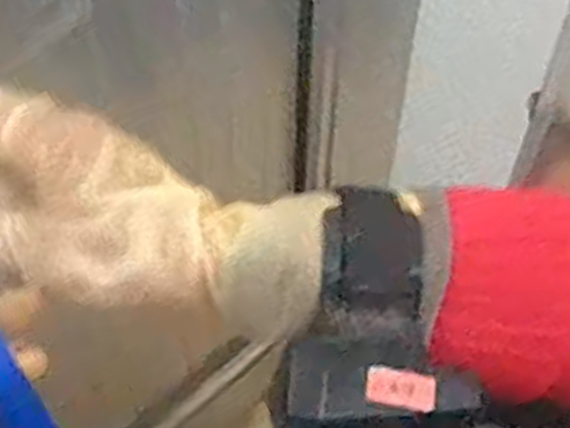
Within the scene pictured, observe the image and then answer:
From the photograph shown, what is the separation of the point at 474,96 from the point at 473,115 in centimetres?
1.7

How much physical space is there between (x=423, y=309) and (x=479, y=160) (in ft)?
1.41

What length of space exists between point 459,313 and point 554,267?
36 mm

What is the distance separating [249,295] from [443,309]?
0.07 meters

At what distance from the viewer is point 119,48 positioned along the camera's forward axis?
45.6 cm

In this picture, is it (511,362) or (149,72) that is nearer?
(511,362)

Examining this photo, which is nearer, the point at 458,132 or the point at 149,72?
the point at 149,72

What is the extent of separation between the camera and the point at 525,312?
0.33 m

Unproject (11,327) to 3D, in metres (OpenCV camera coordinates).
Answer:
(-0.098, 0.040, 0.325)

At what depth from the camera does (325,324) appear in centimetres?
33.1

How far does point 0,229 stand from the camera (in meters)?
0.32

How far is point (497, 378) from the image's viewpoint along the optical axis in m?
0.33

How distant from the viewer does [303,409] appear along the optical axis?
1.003ft

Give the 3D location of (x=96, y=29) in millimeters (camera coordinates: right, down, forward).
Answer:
(-89, -87, 437)

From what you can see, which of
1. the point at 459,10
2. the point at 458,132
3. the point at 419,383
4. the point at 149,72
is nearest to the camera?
the point at 419,383

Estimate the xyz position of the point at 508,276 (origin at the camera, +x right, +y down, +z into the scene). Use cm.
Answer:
(7.7, 2.2, 33.1)

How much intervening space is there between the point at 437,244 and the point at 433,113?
0.39 meters

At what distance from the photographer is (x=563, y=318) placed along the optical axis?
1.089 feet

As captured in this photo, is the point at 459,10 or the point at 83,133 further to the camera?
the point at 459,10

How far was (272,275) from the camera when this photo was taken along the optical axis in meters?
0.33

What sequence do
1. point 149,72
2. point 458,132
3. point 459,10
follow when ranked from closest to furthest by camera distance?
1. point 149,72
2. point 459,10
3. point 458,132

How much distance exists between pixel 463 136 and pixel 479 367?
1.359 ft

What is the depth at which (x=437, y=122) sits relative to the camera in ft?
2.35
